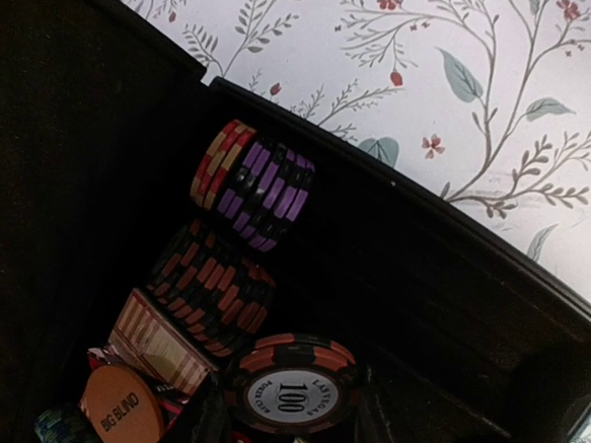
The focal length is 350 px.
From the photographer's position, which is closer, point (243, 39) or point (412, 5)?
point (412, 5)

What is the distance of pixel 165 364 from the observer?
0.137 meters

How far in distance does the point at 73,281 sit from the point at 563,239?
0.742 feet

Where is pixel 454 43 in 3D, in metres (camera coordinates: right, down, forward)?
(0.079, -0.087, 0.142)

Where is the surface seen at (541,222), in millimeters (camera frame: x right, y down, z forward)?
(105, 1, 122)

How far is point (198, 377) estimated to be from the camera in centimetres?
13.2

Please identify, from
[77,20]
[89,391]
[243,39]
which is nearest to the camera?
[77,20]

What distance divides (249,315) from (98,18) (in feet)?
0.444

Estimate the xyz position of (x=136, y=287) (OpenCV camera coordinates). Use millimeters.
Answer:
(-74, 31, 148)

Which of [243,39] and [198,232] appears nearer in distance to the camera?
[198,232]

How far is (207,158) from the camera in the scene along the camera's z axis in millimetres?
123

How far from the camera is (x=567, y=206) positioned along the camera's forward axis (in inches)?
4.66

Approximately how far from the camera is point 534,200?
0.124 metres

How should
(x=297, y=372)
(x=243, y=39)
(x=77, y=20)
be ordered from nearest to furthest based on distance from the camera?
(x=297, y=372) < (x=77, y=20) < (x=243, y=39)

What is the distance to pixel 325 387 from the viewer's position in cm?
8.8

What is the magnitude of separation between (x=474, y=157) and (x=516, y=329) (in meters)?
0.074

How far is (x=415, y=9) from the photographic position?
15.1cm

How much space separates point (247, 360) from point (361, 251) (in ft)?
0.228

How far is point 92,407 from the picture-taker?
0.430ft

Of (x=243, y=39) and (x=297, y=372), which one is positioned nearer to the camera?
(x=297, y=372)

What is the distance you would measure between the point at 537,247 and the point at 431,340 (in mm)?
61

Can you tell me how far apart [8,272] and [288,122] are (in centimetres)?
15.2

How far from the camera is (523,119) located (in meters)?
0.129
